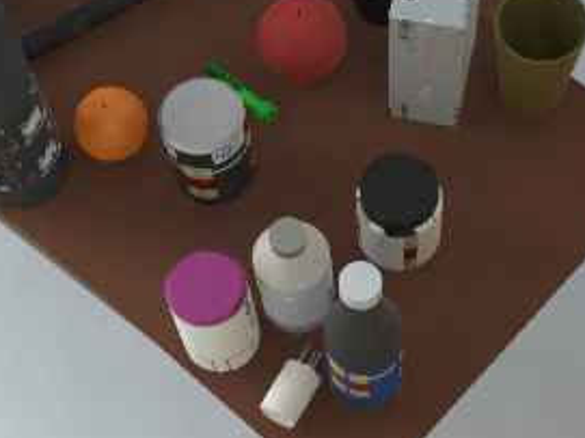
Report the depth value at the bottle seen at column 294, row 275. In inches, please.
44.6
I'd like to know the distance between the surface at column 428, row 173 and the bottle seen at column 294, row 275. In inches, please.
5.6
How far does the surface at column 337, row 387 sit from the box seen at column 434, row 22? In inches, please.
11.9
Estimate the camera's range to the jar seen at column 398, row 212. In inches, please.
45.8
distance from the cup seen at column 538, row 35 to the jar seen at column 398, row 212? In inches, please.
9.3
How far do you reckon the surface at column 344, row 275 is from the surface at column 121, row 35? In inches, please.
18.5
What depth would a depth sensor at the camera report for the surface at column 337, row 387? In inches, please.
45.4
